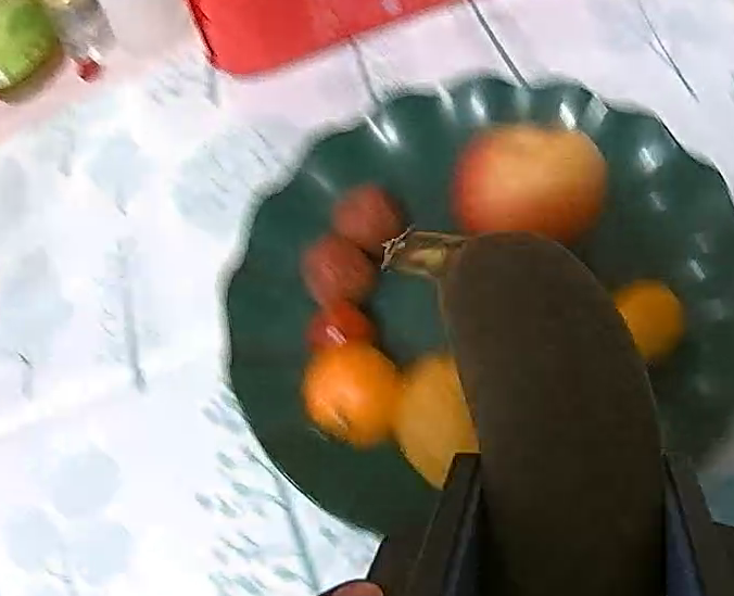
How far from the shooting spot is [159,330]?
13.34 inches

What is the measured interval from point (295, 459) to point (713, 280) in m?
0.195

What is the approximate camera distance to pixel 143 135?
42.0 centimetres

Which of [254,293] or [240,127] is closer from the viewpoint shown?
[254,293]

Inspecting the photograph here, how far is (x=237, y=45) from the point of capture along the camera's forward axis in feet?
1.290

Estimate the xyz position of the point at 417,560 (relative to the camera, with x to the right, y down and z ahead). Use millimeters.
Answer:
(6, 37, 90)

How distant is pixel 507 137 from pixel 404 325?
0.095m

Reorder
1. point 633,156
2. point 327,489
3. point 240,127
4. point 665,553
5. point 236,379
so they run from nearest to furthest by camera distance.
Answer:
point 665,553 → point 327,489 → point 236,379 → point 633,156 → point 240,127

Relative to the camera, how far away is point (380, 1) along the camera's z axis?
1.298 feet

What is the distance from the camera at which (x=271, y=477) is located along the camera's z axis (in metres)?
0.286

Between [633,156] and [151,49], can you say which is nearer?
[633,156]

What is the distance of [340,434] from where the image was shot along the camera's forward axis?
0.263 metres

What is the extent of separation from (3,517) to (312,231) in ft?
0.745

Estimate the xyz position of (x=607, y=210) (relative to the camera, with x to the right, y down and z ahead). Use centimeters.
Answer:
(11.5, -4.3, 30.6)

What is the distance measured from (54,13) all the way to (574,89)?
0.401m

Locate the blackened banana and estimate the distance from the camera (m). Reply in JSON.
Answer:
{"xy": [554, 548], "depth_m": 0.094}

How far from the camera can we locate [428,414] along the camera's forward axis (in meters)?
0.232

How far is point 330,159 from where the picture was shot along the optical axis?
340 millimetres
